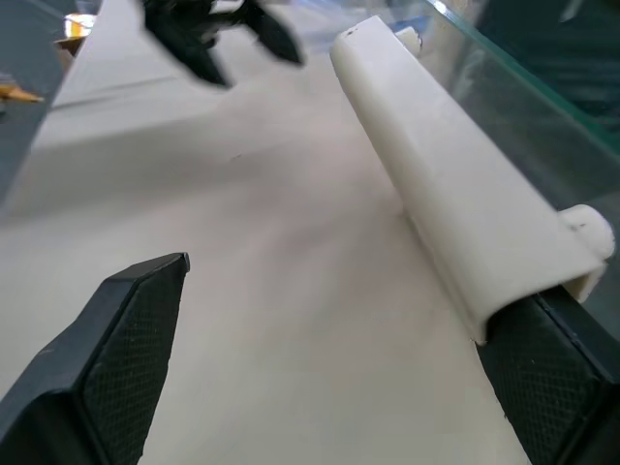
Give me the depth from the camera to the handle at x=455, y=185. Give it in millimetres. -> Approx. 92 mm
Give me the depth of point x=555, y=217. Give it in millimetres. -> Approx. 75 mm
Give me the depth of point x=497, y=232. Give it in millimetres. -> Approx. 77 mm
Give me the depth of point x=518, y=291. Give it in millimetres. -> Approx. 70 mm
